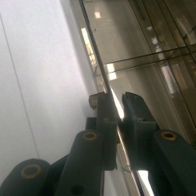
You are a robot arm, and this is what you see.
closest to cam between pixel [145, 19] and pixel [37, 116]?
Pixel [37, 116]
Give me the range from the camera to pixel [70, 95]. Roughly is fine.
133 mm
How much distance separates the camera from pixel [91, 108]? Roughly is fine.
129 mm
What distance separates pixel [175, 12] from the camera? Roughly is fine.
119 mm
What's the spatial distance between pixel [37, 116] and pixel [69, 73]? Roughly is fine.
40 mm
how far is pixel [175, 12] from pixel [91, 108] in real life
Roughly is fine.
88 mm
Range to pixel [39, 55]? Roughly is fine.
138 mm
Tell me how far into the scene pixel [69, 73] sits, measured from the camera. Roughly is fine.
137 mm
